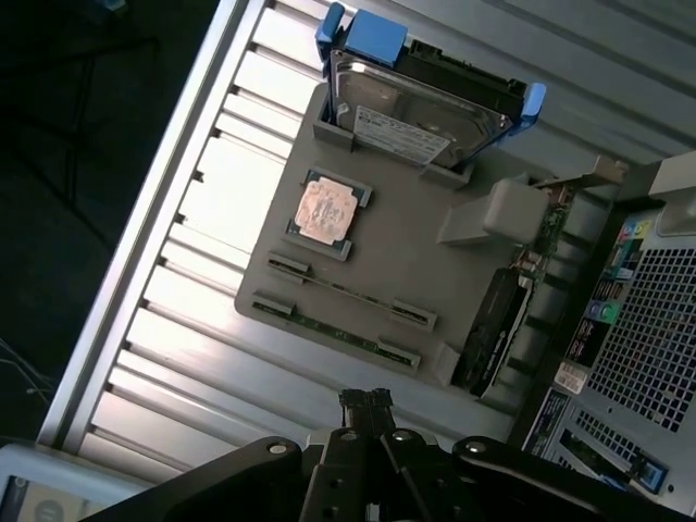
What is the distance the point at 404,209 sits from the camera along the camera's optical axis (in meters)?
0.36

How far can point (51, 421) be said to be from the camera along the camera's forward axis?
14.40 inches

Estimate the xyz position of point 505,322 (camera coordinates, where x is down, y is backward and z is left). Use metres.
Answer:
(0.038, -0.290, -0.108)

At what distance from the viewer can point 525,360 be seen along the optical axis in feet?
1.22

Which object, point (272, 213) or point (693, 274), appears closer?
point (693, 274)

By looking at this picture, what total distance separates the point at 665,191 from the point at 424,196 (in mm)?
170

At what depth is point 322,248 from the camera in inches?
13.75

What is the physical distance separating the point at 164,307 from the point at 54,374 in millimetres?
1081

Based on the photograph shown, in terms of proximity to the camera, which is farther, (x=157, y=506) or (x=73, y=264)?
(x=73, y=264)

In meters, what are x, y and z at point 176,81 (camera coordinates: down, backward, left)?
(-0.492, -1.127, 0.451)

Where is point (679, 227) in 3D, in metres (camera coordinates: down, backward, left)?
(-0.027, -0.293, -0.230)

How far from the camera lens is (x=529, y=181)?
0.33 m

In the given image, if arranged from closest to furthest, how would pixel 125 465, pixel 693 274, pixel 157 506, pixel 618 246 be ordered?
pixel 157 506, pixel 693 274, pixel 618 246, pixel 125 465

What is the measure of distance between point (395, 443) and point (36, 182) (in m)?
1.37

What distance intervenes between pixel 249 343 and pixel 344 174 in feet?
0.54

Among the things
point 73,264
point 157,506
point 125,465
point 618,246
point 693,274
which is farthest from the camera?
point 73,264

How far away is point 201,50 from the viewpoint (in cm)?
36.1

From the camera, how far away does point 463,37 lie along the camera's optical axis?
36.4 cm

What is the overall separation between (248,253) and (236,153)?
86 millimetres

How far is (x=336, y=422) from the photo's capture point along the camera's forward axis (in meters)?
0.37

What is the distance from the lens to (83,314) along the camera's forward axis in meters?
1.16

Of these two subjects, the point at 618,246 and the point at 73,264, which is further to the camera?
the point at 73,264

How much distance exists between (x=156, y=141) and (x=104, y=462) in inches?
37.53
